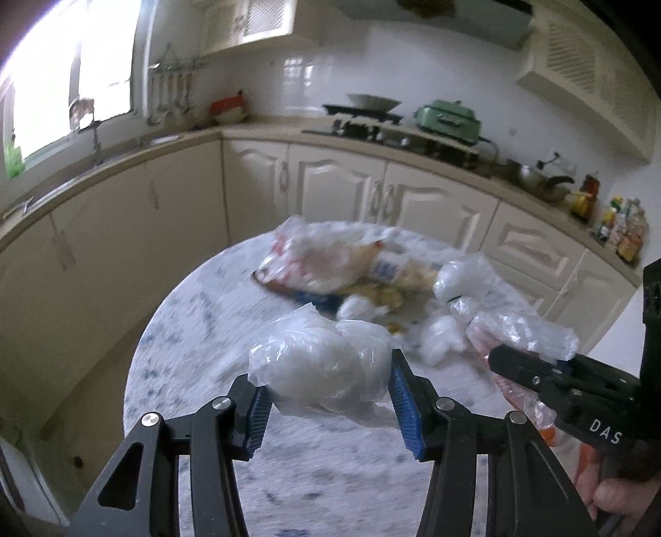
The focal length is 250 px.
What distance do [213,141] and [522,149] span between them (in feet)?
5.024

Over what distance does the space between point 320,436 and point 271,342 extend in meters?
0.156

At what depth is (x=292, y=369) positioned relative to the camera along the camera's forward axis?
0.321 ft

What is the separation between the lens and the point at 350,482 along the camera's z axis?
182mm

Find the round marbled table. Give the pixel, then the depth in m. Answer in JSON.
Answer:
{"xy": [186, 331], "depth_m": 0.285}

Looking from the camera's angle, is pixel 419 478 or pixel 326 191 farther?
pixel 326 191

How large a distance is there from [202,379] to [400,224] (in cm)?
88.6

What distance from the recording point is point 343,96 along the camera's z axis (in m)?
1.195

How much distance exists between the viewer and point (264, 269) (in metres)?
0.362

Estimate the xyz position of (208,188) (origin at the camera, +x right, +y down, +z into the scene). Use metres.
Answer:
(-0.612, -0.518, 1.125)

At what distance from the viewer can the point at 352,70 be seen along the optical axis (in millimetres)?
1071

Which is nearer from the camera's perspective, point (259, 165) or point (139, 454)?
point (139, 454)

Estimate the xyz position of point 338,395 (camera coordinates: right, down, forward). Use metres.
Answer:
(0.003, 0.041, 0.100)

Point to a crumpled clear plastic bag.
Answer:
[320, 364]

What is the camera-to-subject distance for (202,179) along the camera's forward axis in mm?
1066

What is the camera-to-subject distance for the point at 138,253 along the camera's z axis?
2.944ft

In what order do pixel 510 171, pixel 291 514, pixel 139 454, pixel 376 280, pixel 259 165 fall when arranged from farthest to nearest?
pixel 259 165 > pixel 510 171 > pixel 376 280 > pixel 291 514 > pixel 139 454

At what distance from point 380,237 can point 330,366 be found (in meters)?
0.420

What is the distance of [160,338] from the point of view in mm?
267
